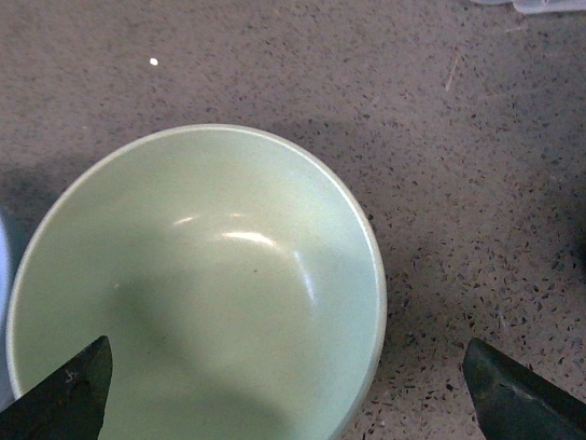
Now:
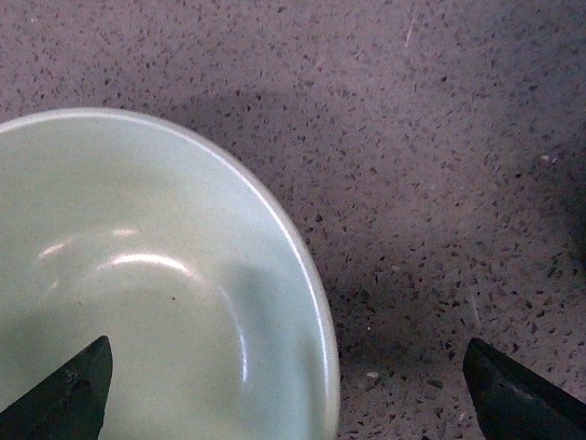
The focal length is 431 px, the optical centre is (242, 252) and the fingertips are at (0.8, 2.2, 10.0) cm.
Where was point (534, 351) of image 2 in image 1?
[539, 323]
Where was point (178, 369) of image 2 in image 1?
[256, 323]
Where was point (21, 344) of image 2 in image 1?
[138, 299]
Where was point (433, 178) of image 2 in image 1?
[462, 190]
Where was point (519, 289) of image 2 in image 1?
[528, 276]
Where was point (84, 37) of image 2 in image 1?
[191, 76]
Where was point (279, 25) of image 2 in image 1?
[344, 71]
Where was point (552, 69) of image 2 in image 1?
[561, 111]
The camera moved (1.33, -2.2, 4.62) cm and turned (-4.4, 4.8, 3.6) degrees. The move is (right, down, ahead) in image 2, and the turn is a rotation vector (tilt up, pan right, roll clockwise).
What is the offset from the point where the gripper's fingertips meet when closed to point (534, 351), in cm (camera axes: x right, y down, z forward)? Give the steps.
Same point in image 1: (539, 323)
Lens distortion: small
Without the rotation = (539, 323) rotated by (4.4, -4.8, -3.6) degrees = (489, 270)
Disparity in y = 270 - 351 = -81 px
Pixels from centre = 270 - 252 = 18 px
Depth = (focal length * move down - pixels from centre * move ahead) / disparity = (431 * (-2.2) - 18 * 4.62) / (-81) = (-948.2 - 83.16) / (-81) = -1031.36 / (-81) = 12.7 cm
Right of the camera = (x - centre x) * depth / focal length = (534 - 242) * 12.7 / 431 = 8.6 cm
Down from the camera = (y - centre y) * depth / focal length = (351 - 252) * 12.7 / 431 = 2.9 cm
From the fingertips = (right, down, depth) - fingertips = (8.6, 2.9, 12.7) - (0.8, 2.2, 10.0) = (7.8, 0.7, 2.7) cm
Would the fingertips close on that exact spot? no
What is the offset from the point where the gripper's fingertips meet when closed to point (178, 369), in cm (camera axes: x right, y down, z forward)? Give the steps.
Same point in image 1: (256, 323)
Lens distortion: small
Without the rotation = (256, 323) rotated by (4.4, -4.8, -3.6) degrees = (223, 290)
Disparity in y = 290 - 369 = -79 px
Pixels from centre = 290 - 252 = 38 px
Depth = (focal length * move down - pixels from centre * move ahead) / disparity = (431 * (-2.2) - 38 * 4.62) / (-79) = (-948.2 - 175.56) / (-79) = -1123.76 / (-79) = 14.2 cm
Right of the camera = (x - centre x) * depth / focal length = (178 - 242) * 14.2 / 431 = -2.1 cm
Down from the camera = (y - centre y) * depth / focal length = (369 - 252) * 14.2 / 431 = 3.9 cm
From the fingertips = (right, down, depth) - fingertips = (-2.1, 3.9, 14.2) - (0.8, 2.2, 10.0) = (-2.9, 1.7, 4.2) cm
Would the fingertips close on that exact spot? no
